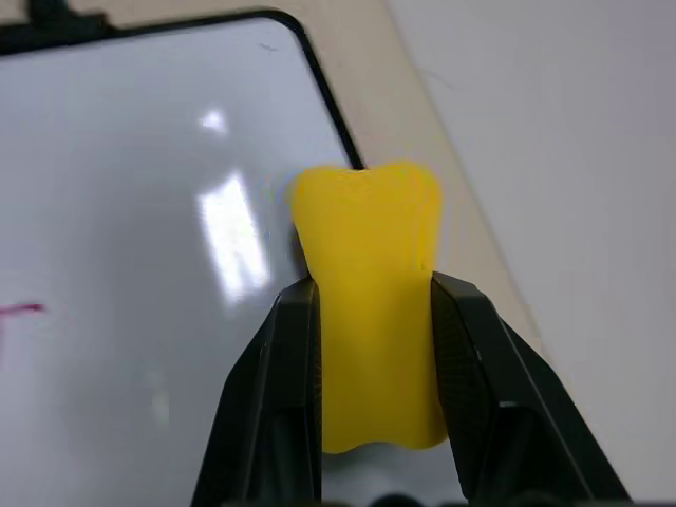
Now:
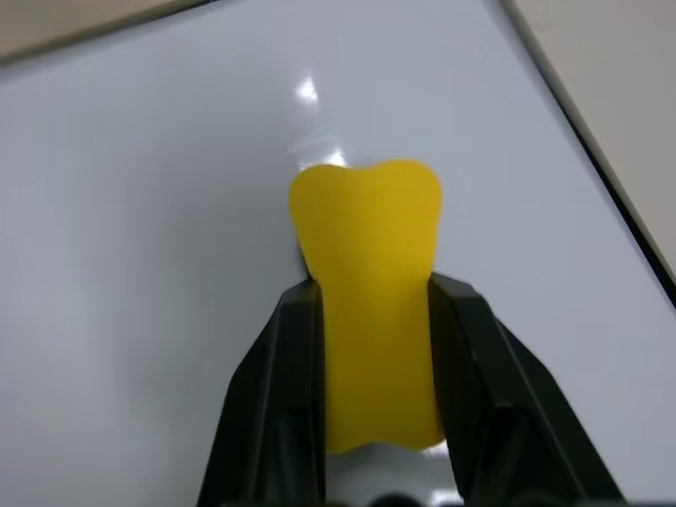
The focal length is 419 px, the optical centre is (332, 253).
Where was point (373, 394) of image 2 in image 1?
moved
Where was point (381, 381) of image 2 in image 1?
moved
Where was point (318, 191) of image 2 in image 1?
moved
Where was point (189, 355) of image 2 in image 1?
out of view
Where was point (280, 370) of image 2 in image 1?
on the gripper
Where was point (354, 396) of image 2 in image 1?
moved
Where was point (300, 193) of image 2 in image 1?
moved
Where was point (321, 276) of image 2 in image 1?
moved
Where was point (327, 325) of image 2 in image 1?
moved
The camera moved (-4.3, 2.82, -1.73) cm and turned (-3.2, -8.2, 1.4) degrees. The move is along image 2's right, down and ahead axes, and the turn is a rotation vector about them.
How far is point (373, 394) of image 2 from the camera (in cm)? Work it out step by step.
Same point in image 1: it moved, so can't triangulate
Estimated depth ≈ 8.6 cm
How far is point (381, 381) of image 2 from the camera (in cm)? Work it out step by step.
Same point in image 1: it moved, so can't triangulate
Estimated depth ≈ 8.6 cm
